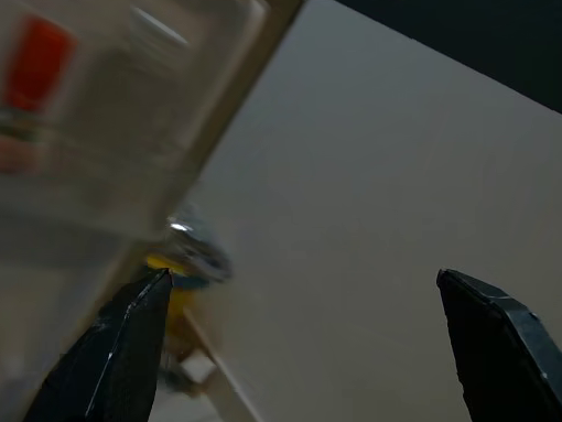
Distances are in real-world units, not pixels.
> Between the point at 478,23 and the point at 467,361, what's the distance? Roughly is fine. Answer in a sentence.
Taking depth into account, the point at 478,23 and the point at 467,361 are 100cm apart.
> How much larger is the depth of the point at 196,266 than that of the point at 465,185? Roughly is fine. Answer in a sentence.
The extra depth of the point at 196,266 over the point at 465,185 is 14cm.
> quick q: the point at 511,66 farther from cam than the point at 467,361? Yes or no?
Yes
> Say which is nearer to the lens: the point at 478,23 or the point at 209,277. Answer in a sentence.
Of the point at 478,23 and the point at 209,277, nearest the camera position is the point at 478,23.
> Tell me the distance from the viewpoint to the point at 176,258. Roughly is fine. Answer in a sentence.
From where the picture was taken, the point at 176,258 is about 101cm away.
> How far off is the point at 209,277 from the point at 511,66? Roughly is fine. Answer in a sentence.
Between the point at 511,66 and the point at 209,277, the distance is 83cm.
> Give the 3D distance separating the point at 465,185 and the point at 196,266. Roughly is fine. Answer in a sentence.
The Euclidean distance from the point at 465,185 to the point at 196,266 measures 62cm.
